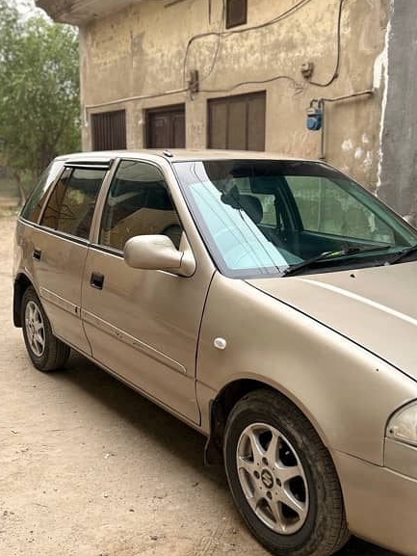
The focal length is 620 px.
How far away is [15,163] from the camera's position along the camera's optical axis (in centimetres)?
2010

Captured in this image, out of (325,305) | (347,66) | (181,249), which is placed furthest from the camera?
(347,66)

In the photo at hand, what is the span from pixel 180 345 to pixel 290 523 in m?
0.98

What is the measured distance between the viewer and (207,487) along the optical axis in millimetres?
3239

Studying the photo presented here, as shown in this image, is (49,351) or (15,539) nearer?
(15,539)

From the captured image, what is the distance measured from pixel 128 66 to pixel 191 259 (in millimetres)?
9379

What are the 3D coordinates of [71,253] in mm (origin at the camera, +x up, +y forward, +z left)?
(157, 4119, 901)

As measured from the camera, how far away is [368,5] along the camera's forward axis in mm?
6994

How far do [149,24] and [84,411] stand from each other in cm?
848

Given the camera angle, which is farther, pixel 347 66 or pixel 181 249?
pixel 347 66

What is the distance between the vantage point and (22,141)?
19.3 m

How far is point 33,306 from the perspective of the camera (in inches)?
195

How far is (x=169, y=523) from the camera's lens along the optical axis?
2.90 metres

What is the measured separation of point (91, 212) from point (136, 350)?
1.07 metres

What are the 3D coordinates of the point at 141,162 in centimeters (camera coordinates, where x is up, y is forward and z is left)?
(69, 371, 40)

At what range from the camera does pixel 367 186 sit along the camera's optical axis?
23.7 feet

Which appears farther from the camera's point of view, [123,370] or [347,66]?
[347,66]

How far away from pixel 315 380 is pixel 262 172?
5.42 feet

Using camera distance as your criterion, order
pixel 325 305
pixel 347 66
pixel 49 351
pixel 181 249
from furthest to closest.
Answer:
1. pixel 347 66
2. pixel 49 351
3. pixel 181 249
4. pixel 325 305

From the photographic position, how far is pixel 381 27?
6.86m

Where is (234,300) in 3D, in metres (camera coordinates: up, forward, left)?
(-0.10, 2.75, -0.12)

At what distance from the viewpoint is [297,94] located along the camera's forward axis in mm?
8063

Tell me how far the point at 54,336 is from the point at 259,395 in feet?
8.29
